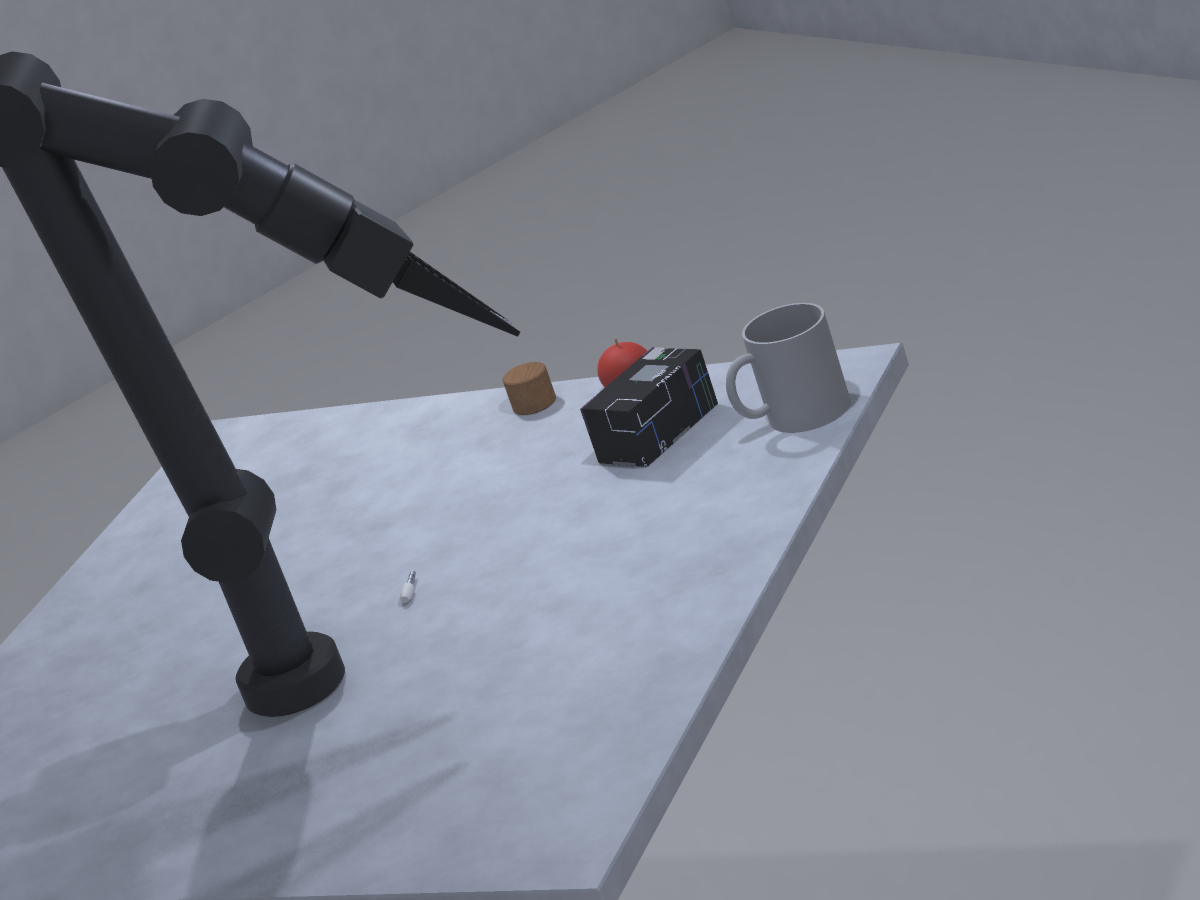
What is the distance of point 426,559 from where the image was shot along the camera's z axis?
3.03 meters

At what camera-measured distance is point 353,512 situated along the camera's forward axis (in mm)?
3182

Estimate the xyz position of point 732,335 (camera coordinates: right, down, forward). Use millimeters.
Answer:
(244, -210, 5481)

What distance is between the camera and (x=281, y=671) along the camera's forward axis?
282.6cm

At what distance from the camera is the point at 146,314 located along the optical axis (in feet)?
8.81

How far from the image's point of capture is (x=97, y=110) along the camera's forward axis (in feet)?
8.48

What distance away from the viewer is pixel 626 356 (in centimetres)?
319.8

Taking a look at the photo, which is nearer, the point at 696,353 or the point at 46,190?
the point at 46,190

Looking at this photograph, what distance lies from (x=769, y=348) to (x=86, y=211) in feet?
2.38

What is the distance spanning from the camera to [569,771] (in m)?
2.58

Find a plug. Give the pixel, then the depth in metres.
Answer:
(408, 588), 2.960 metres

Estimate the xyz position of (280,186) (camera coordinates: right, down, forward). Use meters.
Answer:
(-0.278, -0.230, 2.599)

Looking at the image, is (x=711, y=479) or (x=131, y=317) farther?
(x=711, y=479)

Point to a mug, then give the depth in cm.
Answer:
(792, 369), 299.4 cm

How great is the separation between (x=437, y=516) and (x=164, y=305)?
3.28m

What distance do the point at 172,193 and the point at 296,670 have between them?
0.50 meters

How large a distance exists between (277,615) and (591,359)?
2808mm

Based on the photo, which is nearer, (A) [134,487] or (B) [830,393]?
(B) [830,393]

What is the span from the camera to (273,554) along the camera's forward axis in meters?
2.80
